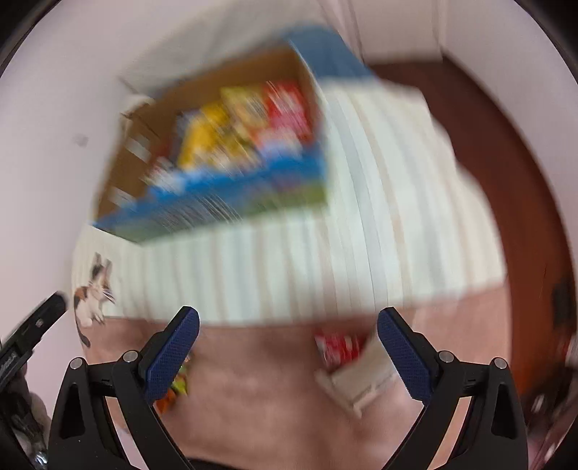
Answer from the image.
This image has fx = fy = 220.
[request] Can you see a red packet? Answer yes or no.
[reply] yes
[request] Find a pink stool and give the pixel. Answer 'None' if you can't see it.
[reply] None
